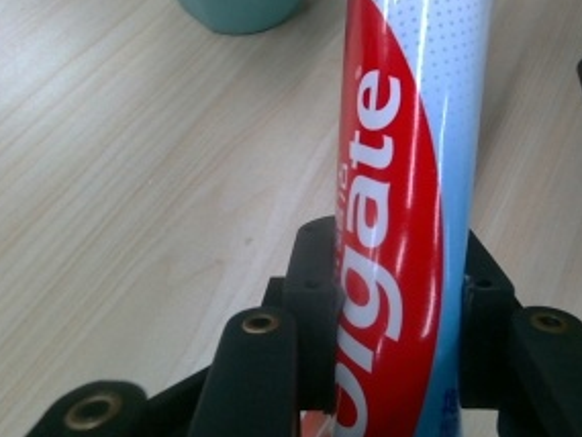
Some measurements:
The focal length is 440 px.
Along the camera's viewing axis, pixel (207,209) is 20.5 cm out.
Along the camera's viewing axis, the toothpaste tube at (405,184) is 7.1 cm out.
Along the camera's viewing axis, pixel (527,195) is 19.6 cm out.
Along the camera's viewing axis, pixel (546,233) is 18.7 cm out.
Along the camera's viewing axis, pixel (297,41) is 24.4 cm out.
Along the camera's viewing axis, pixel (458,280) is 7.3 cm out.
